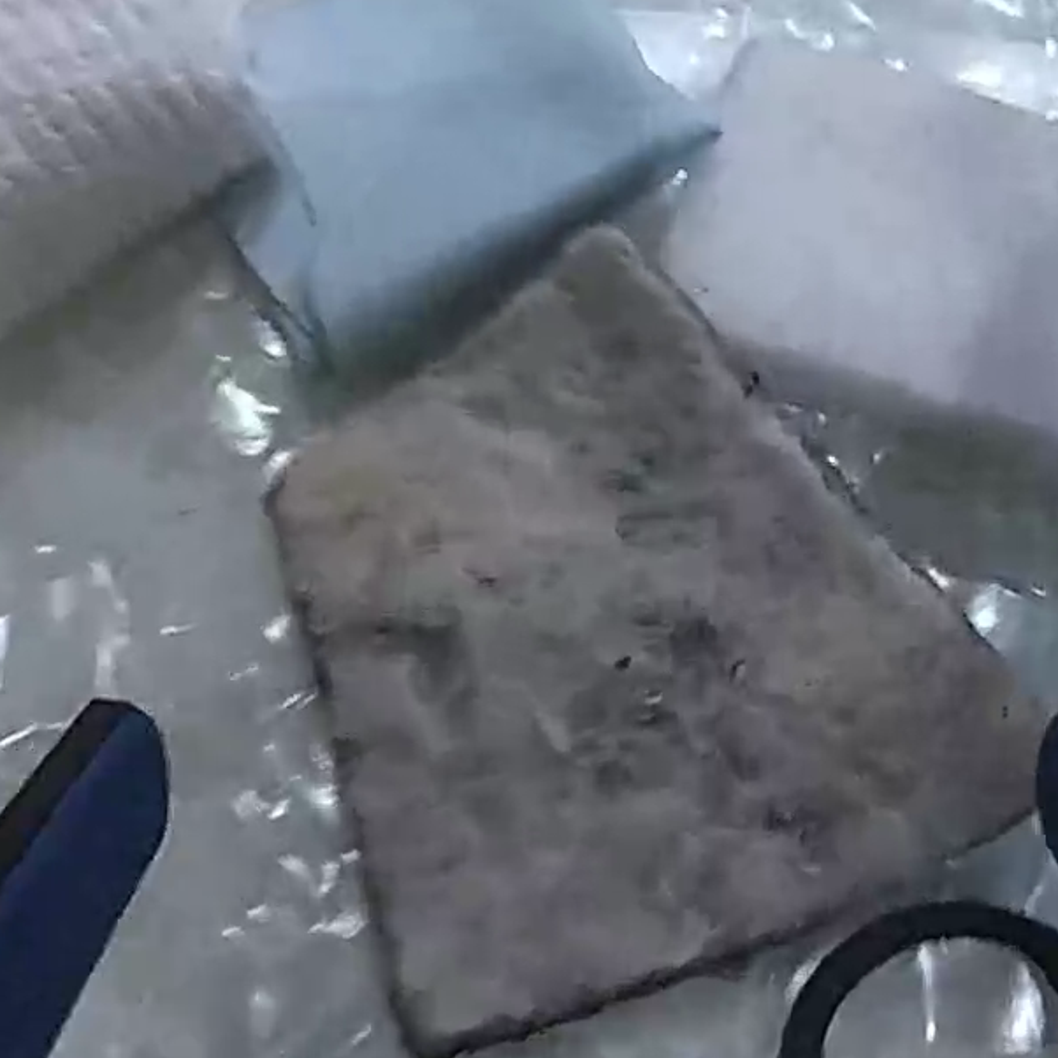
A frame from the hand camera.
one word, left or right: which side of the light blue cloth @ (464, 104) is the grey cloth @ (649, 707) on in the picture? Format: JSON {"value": "right"}
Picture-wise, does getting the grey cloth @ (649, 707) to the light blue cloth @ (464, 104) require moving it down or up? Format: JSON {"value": "up"}
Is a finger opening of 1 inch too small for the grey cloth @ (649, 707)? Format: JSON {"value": true}
